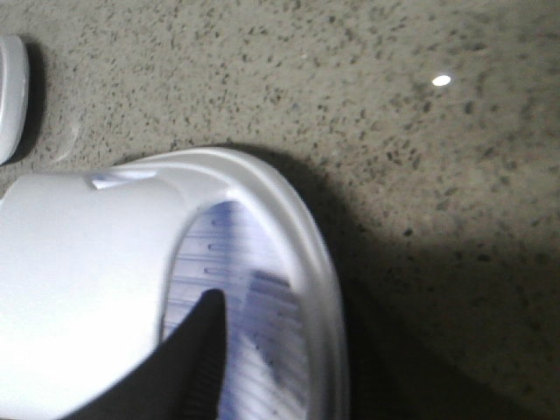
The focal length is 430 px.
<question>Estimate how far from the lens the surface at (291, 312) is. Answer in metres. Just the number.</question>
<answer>0.120</answer>
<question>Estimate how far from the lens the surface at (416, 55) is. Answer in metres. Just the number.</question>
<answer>0.117</answer>
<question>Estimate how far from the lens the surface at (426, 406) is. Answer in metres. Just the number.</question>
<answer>0.063</answer>
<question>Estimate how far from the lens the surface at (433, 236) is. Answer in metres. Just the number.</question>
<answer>0.113</answer>
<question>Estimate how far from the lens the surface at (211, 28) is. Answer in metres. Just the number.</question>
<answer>0.168</answer>
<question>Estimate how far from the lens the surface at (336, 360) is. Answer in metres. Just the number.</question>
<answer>0.105</answer>
